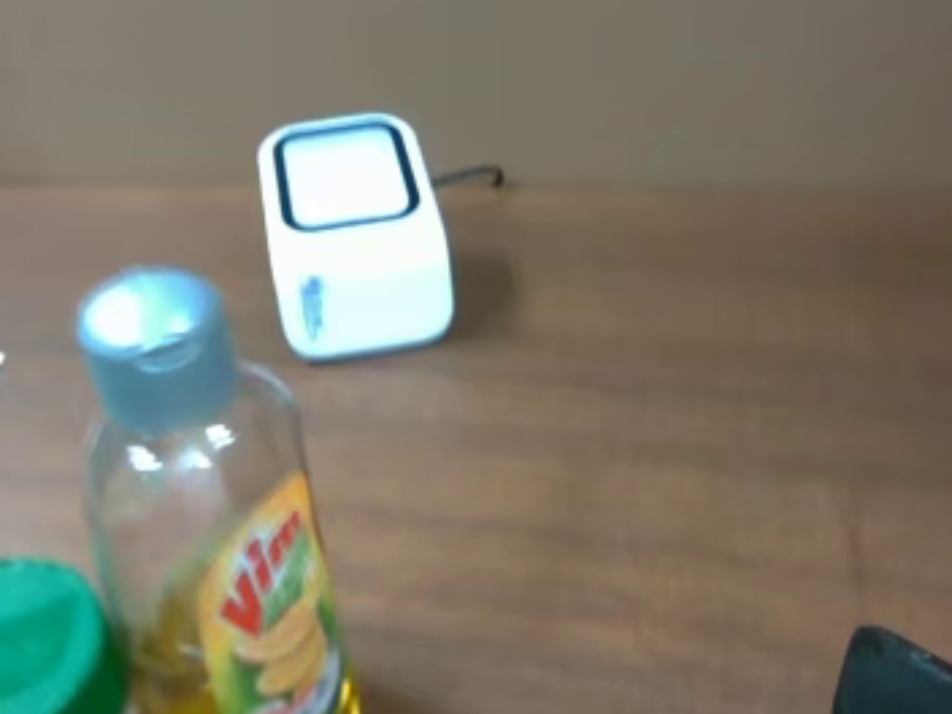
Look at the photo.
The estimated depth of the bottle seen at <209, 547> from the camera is 20.4 cm.
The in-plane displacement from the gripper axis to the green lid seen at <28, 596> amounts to 10.2 cm to the left and 8.4 cm down.
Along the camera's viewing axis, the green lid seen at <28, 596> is 23.0 cm out.
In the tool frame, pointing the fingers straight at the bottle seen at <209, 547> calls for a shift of 4.8 cm to the left and 5.6 cm down.
